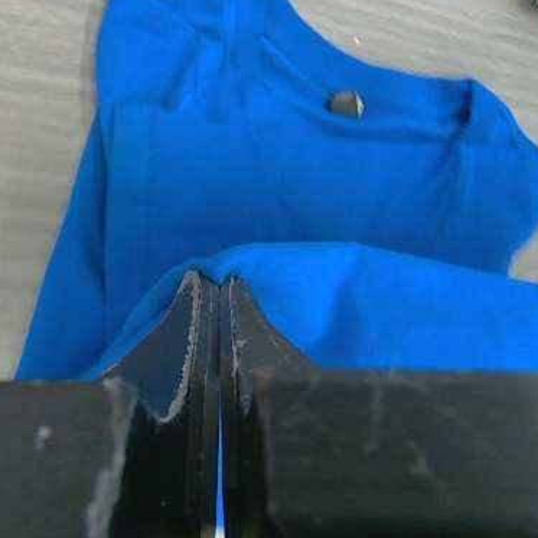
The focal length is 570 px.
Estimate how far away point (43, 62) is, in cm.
27.3
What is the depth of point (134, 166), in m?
0.271
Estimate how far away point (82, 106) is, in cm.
27.8
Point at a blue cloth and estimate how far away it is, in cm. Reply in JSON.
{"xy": [218, 149], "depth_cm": 28.7}
